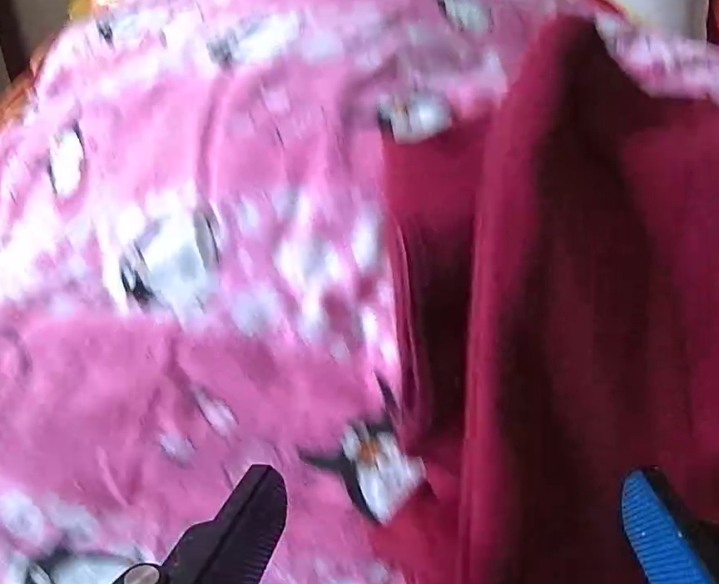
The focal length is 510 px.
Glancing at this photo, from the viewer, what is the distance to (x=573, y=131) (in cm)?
15.9

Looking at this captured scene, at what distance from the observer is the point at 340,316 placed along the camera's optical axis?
0.628 feet

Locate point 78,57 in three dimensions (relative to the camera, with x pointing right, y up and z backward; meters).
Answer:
(-0.255, 0.206, -0.368)

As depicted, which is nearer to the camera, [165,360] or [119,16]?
[165,360]

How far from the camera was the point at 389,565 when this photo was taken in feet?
0.480

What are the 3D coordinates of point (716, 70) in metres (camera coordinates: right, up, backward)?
(0.285, 0.196, -0.321)

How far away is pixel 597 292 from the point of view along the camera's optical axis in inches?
5.44

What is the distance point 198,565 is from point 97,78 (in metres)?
0.409

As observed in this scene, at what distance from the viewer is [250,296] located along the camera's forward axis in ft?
0.643

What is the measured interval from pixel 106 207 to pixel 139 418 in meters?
0.109

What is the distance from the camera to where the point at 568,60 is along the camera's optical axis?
6.43 inches

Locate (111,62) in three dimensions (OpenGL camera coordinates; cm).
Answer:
(-21.1, 18.8, -35.7)

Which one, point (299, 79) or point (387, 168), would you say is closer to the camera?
point (387, 168)

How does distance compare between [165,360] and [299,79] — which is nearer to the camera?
[165,360]

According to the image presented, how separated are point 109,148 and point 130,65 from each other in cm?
11.6

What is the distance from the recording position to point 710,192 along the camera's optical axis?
6.05 inches

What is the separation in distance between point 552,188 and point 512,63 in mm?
156

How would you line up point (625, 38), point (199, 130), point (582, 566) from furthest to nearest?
point (625, 38)
point (199, 130)
point (582, 566)

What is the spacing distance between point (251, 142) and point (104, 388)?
11.1cm

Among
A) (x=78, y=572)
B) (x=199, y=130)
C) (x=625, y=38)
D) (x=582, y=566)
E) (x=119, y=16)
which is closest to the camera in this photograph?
(x=582, y=566)

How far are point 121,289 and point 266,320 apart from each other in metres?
0.072

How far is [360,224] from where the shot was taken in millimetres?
193

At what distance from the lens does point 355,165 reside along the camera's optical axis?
7.62 inches
